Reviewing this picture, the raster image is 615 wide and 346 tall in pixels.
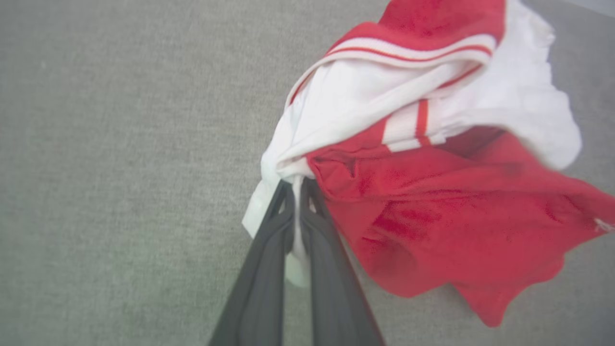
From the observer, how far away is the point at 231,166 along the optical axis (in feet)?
0.493

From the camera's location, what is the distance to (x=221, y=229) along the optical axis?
0.139 m

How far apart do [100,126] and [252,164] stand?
10.2 centimetres

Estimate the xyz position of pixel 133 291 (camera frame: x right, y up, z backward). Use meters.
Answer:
(-0.095, -0.070, -0.125)

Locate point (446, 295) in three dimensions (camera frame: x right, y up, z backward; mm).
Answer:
(91, -85, -148)

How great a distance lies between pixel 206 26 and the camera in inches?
7.36

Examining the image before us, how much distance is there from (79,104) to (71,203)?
0.221 feet

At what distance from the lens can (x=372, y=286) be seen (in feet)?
0.464

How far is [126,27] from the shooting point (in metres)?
0.178

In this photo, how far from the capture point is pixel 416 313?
143mm

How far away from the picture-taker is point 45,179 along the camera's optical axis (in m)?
0.134

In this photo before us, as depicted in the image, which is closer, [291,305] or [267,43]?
[291,305]

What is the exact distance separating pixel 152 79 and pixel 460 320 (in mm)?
263

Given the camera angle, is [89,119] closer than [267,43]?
Yes

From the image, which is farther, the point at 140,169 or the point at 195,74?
the point at 195,74

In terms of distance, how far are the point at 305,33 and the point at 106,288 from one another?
0.222m

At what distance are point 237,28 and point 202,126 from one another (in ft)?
0.306

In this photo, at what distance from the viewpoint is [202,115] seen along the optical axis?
0.520 ft

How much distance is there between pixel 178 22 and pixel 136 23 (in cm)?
3.3

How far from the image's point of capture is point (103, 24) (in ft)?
0.580

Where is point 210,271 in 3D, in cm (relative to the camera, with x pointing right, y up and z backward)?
(-5.4, -6.1, -13.3)
